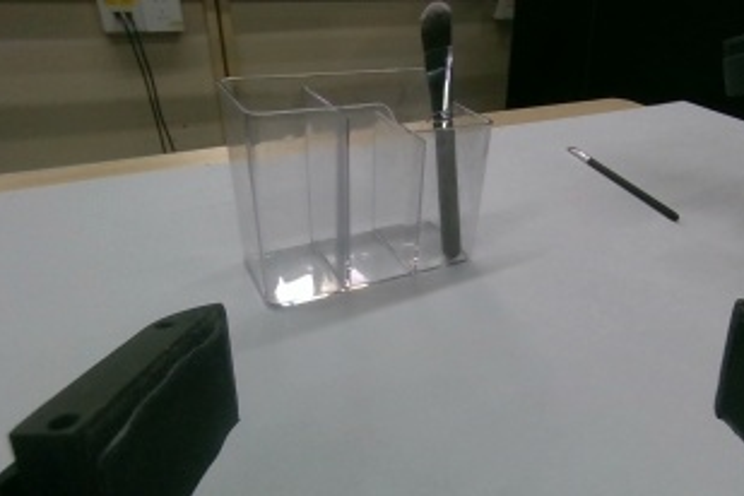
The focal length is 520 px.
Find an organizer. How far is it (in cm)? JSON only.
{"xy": [335, 140], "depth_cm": 23.3}
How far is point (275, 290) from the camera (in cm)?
26.4
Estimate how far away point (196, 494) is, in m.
0.182
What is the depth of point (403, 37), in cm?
162.6
